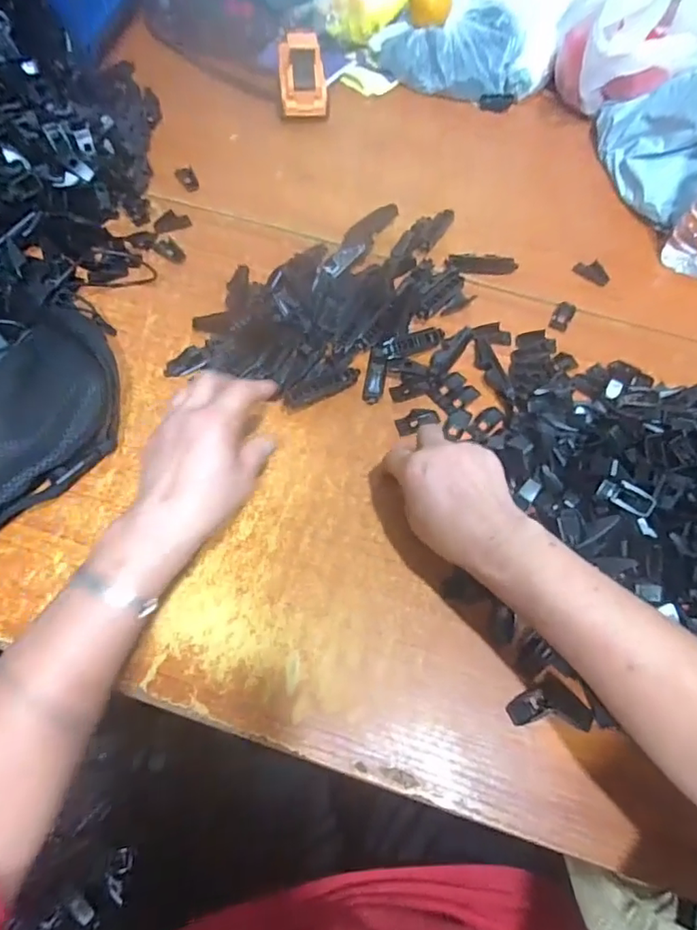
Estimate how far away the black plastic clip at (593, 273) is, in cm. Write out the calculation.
Endpoints: (576, 263), (608, 282)
Physical size ≈ 4.3 cm
Apparent size = sqrt((608 - 576)^2 + (282 - 263)^2) = 37 px
Focal length ≈ 530 px
Distance = focal length * physical size / apparent size = 530 * 4.3 / 37 = 61.6 cm
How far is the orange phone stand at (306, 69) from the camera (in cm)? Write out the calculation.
Endpoints: (298, 31), (305, 118)
Physical size ≈ 11.4 cm
Apparent size = sqrt((305 - 298)^2 + (118 - 31)^2) = 87 px
Distance = focal length * physical size / apparent size = 530 * 11.4 / 87 = 69.4 cm
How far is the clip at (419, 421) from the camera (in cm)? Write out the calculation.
Endpoints: (396, 428), (436, 412)
Physical size ≈ 4.2 cm
Apparent size = sqrt((436 - 396)^2 + (428 - 412)^2) = 43 px
Distance = focal length * physical size / apparent size = 530 * 4.2 / 43 = 51.8 cm
